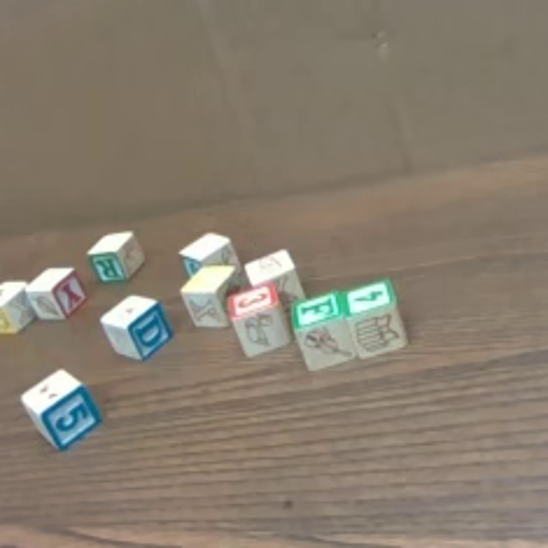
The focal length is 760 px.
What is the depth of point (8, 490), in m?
0.426
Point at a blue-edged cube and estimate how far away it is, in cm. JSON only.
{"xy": [59, 404], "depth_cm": 44.0}
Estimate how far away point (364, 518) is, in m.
0.332
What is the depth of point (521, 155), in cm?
62.1
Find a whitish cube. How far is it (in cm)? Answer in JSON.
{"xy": [322, 334], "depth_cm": 43.3}
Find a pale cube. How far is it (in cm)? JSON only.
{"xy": [255, 308], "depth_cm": 46.5}
